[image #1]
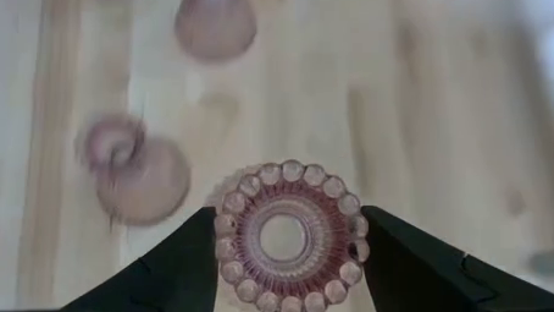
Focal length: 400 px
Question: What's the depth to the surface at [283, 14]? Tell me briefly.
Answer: Estimated at 349 mm.

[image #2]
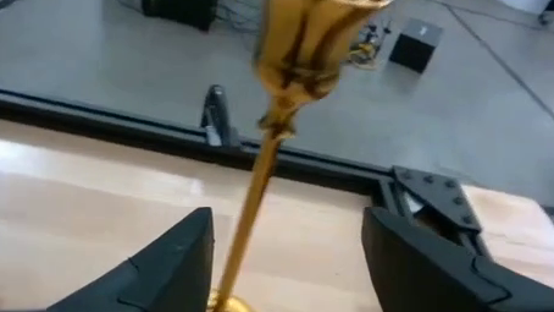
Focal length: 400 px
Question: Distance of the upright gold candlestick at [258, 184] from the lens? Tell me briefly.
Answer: 132 mm, roughly.

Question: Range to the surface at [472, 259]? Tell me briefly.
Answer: It's about 76 mm away.

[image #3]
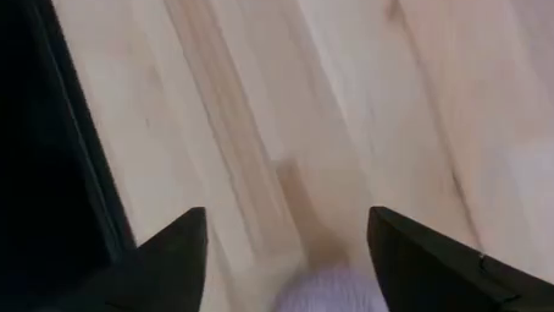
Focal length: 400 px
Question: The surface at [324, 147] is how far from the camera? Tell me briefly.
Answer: I'd estimate 209 mm.

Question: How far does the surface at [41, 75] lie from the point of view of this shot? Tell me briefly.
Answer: 244 mm, roughly.

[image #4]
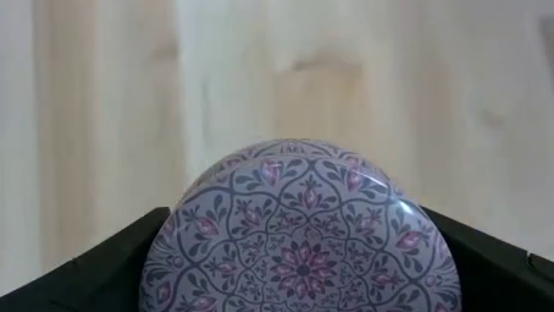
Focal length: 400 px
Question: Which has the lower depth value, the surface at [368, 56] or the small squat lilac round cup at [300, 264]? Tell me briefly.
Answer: Looks like the small squat lilac round cup at [300, 264].

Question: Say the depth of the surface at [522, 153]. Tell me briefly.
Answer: Estimated at 186 mm.

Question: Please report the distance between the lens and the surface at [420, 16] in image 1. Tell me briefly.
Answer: It's roughly 362 mm from the lens.

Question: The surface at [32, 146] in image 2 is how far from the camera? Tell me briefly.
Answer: Roughly 285 mm from the viewpoint.

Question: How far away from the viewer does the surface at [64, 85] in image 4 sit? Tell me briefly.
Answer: The depth is 194 mm.

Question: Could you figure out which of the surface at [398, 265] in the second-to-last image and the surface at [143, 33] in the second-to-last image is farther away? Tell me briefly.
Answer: The surface at [143, 33] in the second-to-last image is the more distant one.

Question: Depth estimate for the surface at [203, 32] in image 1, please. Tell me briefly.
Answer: Close to 312 mm.

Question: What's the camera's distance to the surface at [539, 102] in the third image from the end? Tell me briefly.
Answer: Its depth is about 2987 mm.

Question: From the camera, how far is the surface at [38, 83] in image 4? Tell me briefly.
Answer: Its depth is about 194 mm.

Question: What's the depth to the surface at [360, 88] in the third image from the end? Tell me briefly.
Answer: The depth is 2444 mm.

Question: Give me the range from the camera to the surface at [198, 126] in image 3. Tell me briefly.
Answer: Somewhere near 224 mm.

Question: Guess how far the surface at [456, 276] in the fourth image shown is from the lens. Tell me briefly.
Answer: 76 mm, roughly.

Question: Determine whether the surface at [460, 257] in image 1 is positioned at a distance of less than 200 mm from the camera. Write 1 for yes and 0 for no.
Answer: 1

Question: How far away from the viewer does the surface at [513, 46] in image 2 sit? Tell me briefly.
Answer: About 3943 mm.

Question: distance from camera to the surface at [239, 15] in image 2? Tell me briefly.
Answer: Close to 2723 mm.

